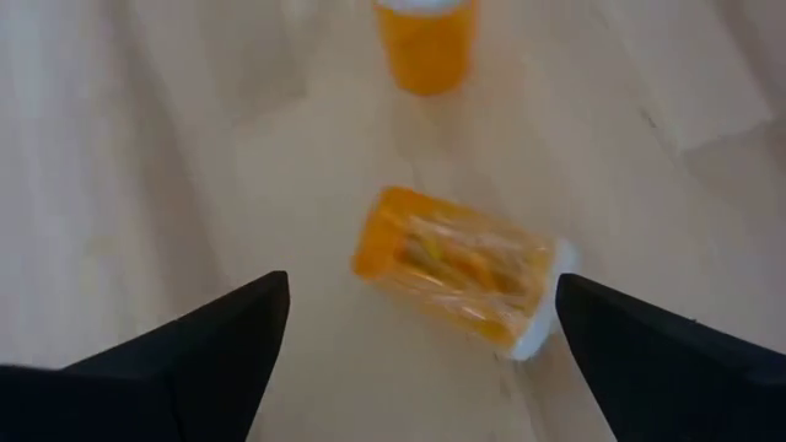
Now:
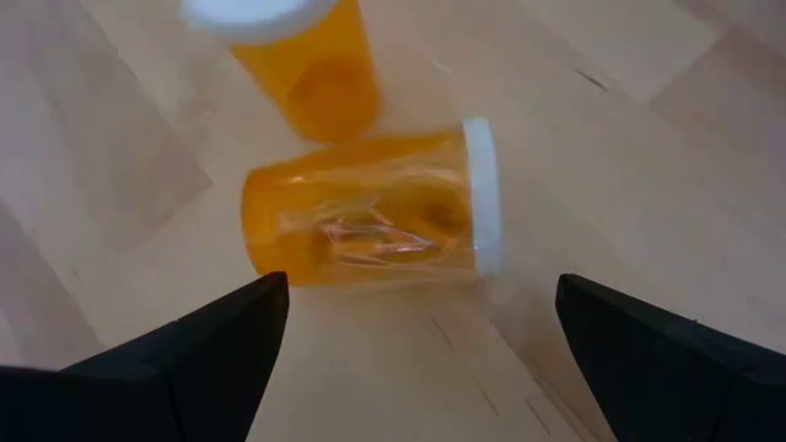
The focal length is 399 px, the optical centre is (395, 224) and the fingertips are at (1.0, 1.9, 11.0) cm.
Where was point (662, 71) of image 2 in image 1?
[708, 133]
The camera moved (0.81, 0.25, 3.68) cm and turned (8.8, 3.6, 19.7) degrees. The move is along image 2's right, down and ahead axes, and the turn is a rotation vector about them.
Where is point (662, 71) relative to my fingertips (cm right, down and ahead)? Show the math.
In image 1: (708, 133)
Lens distortion: small
Without the rotation = (708, 133) rotated by (-8.8, -3.6, -19.7) degrees = (624, 110)
Parallax in y = 110 - 71 = 39 px
Pixels from centre = 110 - 224 = -114 px
Depth = (focal length * move down - pixels from centre * move ahead) / parallax = (399 * 0.25 - (-114) * 3.68) / 39 = (99.75 - (-419.52)) / 39 = 519.27 / 39 = 13.3 cm
Right of the camera = (x - centre x) * depth / focal length = (662 - 395) * 13.3 / 399 = 8.9 cm
Down from the camera = (y - centre y) * depth / focal length = (71 - 224) * 13.3 / 399 = -5.1 cm
From the fingertips = (right, down, depth) - fingertips = (8.9, -5.1, 13.3) - (1.0, 1.9, 11.0) = (7.9, -7.0, 2.3) cm
Would the fingertips close on that exact spot? no
